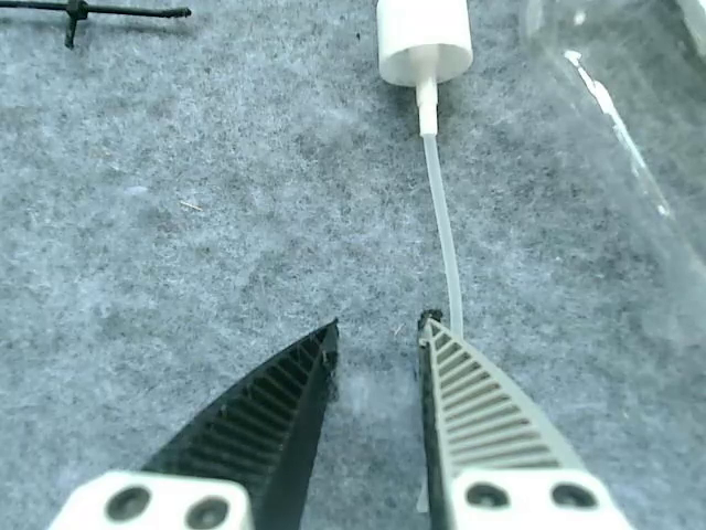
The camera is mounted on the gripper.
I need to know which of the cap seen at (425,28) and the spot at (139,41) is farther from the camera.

That would be the spot at (139,41).

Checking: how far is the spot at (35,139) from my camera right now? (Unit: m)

Close to 0.148 m.

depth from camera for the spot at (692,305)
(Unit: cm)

12.2 cm, roughly.

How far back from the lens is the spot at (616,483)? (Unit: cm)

Depth: 12.3 cm.

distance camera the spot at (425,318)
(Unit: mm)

About 128 mm from the camera.

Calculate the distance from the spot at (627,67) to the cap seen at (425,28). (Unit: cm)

Approximately 5.4 cm.

